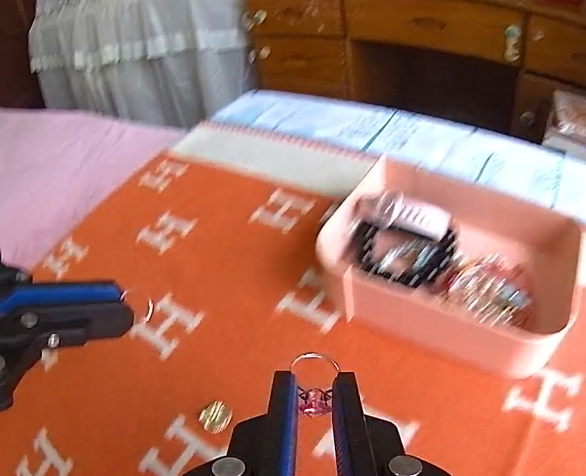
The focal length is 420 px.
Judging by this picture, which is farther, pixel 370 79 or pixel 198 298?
pixel 370 79

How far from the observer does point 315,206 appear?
38.4 cm

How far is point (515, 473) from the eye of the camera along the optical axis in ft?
0.611

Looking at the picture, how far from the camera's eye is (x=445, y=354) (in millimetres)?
253

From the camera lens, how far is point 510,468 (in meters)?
0.189

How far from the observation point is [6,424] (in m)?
0.257

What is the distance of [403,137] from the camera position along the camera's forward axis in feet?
1.500

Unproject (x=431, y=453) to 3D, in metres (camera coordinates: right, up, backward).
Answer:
(0.079, -0.121, -0.207)

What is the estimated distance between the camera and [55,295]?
147mm

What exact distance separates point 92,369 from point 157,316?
68 millimetres

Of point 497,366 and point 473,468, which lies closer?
point 473,468

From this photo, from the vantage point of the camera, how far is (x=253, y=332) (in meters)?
0.292

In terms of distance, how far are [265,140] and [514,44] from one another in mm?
754

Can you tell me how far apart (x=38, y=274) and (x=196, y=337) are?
0.720 ft

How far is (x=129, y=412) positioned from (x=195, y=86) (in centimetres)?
135.1

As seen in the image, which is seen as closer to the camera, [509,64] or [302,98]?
[302,98]

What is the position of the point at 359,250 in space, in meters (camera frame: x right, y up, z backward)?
(0.050, -0.009, -0.316)
